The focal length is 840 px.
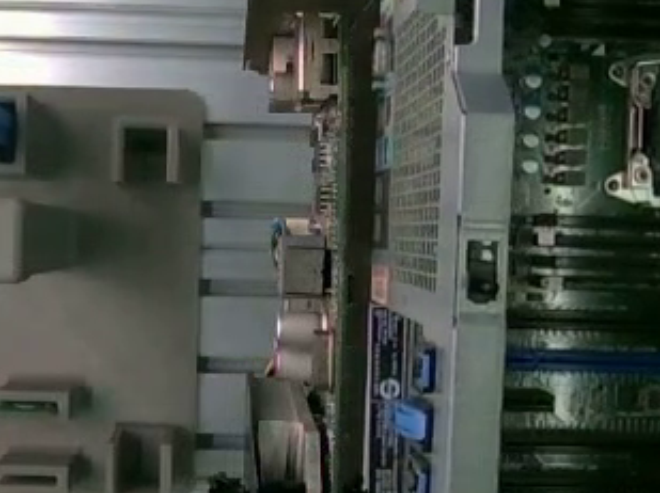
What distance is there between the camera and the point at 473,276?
26.9 cm

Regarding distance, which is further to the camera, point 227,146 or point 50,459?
point 227,146

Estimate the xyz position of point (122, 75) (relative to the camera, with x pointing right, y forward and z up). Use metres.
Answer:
(-0.105, 0.421, 0.087)

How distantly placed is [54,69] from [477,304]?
26.1cm

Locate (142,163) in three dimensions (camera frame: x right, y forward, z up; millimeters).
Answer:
(-91, 402, 40)

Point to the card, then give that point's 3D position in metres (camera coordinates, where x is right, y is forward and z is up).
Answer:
[291, 485], at (-0.006, 0.135, -0.039)

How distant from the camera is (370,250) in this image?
1.376ft

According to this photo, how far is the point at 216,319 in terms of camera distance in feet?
1.404

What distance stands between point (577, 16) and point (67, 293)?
28.7 centimetres

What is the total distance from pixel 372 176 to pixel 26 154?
0.542 feet

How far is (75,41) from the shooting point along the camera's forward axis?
1.372 ft

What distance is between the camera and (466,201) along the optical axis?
26.8 centimetres

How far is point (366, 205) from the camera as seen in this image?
420 mm

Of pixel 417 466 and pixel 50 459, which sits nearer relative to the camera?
pixel 417 466

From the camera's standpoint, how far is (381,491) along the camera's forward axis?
0.420m

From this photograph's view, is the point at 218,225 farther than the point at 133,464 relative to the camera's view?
Yes

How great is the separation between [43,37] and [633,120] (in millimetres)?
296

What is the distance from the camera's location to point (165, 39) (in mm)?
423
